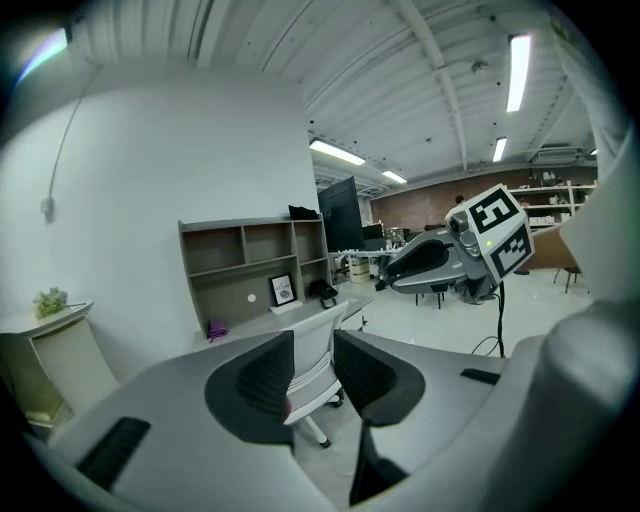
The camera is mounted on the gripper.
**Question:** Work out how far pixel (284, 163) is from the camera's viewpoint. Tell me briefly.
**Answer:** In camera coordinates, pixel (284, 163) has a depth of 1.03 m.

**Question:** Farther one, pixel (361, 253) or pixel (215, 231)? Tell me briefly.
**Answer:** Between pixel (361, 253) and pixel (215, 231), the greater distance from the camera belongs to pixel (361, 253).

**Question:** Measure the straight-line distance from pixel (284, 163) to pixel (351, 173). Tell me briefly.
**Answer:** The vector from pixel (284, 163) to pixel (351, 173) has a length of 3.30 m.

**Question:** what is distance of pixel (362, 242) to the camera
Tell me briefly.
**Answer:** The estimated depth of pixel (362, 242) from the camera is 1.42 m.

